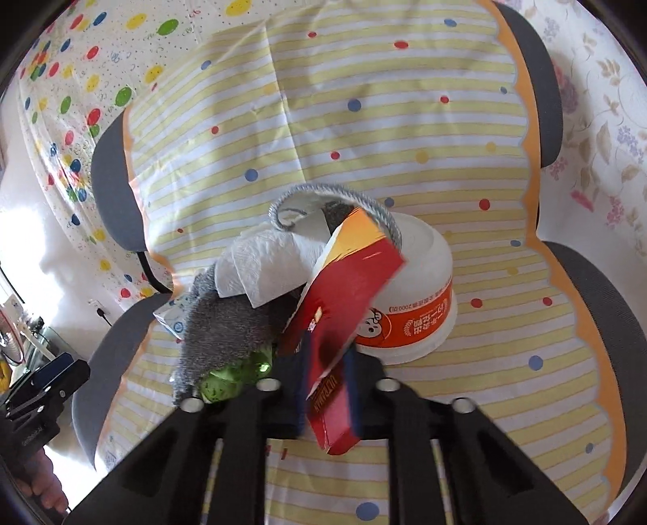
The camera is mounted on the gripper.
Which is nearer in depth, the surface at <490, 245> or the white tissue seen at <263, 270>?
the white tissue seen at <263, 270>
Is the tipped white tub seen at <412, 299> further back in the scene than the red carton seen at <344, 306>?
yes
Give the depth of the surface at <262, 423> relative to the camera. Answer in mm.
62 mm
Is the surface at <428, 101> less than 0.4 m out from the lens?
yes
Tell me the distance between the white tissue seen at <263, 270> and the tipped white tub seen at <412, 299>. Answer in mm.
105 mm
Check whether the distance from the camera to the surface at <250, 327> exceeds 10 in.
no
